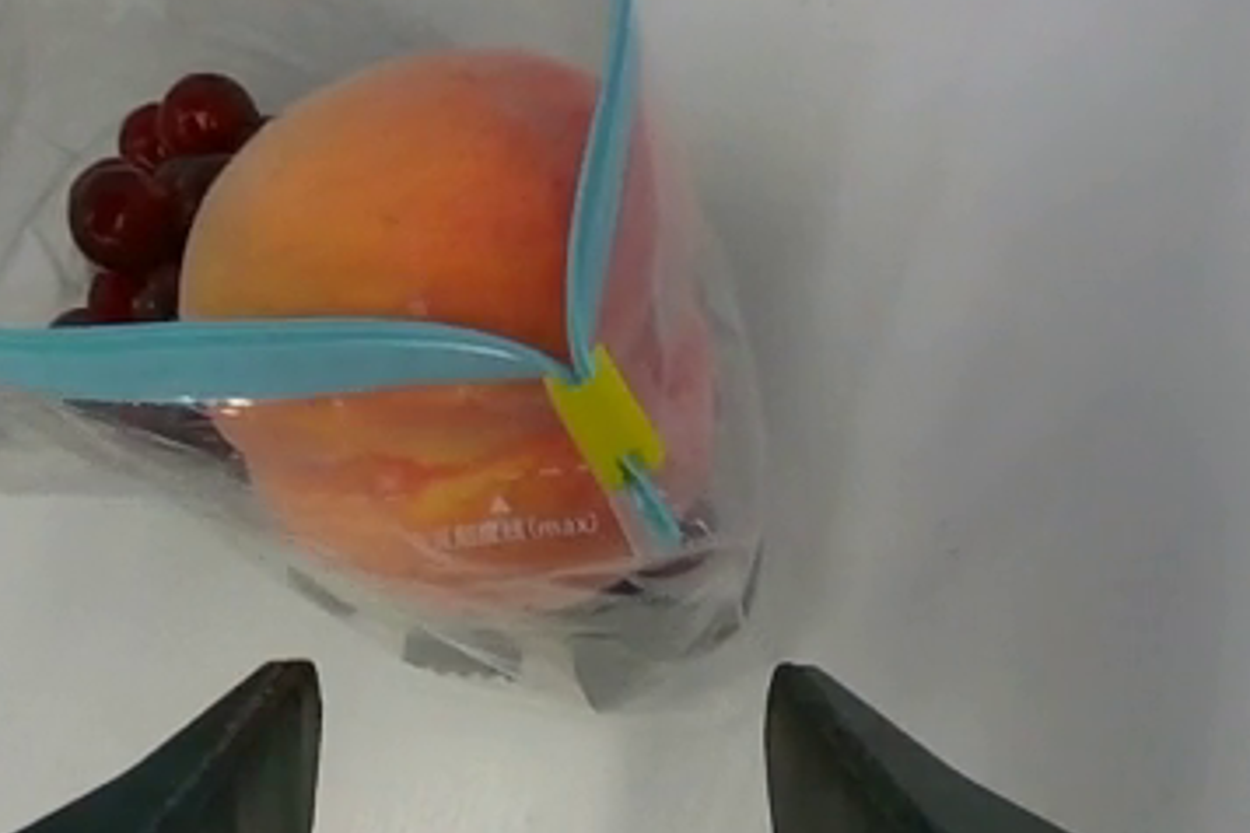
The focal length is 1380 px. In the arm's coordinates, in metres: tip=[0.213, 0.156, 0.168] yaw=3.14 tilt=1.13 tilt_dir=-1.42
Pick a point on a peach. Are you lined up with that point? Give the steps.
Peach: at (411, 190)
Where the gripper would land if lowered straight down: (778, 769)
Error right in the image ≈ -0.015 m
Error up in the image ≈ 0.062 m
Image right, in the arm's axes = (cos(yaw), sin(yaw)) = (cos(3.14), sin(3.14)) = (-1.000, 0.002)
Image up, in the arm's axes = (-sin(yaw), cos(yaw)) = (-0.002, -1.000)
Move = error right × image right + error up × image up = -0.015 × (-1.000, 0.002) + 0.062 × (-0.002, -1.000) = (0.015, -0.062) m
New position = tip + move = (0.213, 0.156) + (0.015, -0.062) = (0.228, 0.094) m
Length of the move = √(0.015² + (-0.062)²) = 0.064 m
Lined up (within 0.02 m)? 0.064 ≥ 0.02, so no
